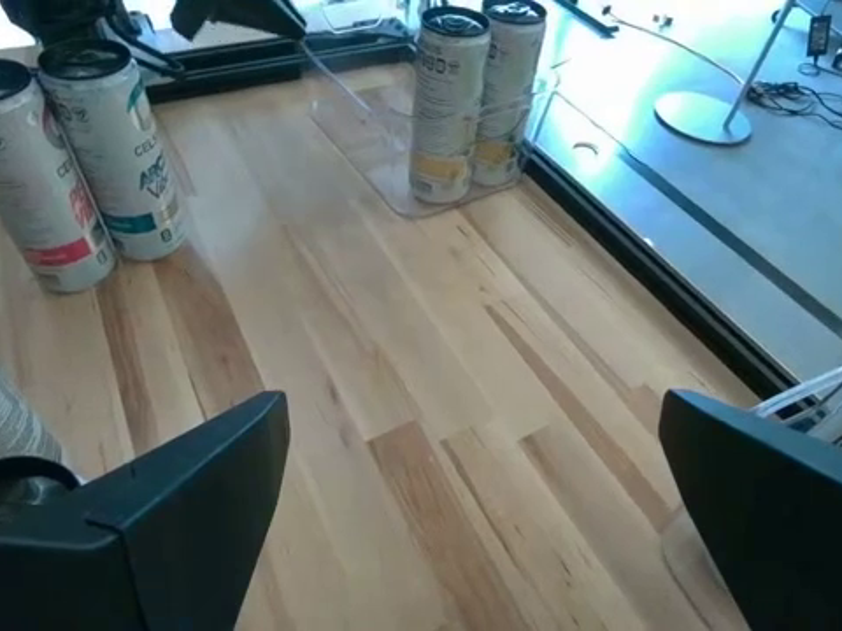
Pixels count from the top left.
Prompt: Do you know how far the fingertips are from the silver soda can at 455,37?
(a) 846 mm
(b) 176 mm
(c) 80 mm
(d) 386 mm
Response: d

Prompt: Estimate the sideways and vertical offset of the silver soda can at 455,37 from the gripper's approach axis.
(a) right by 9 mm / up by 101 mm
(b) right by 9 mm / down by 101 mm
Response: a

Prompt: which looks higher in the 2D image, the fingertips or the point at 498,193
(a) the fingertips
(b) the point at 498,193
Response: b

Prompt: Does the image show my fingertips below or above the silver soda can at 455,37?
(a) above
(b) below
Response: b

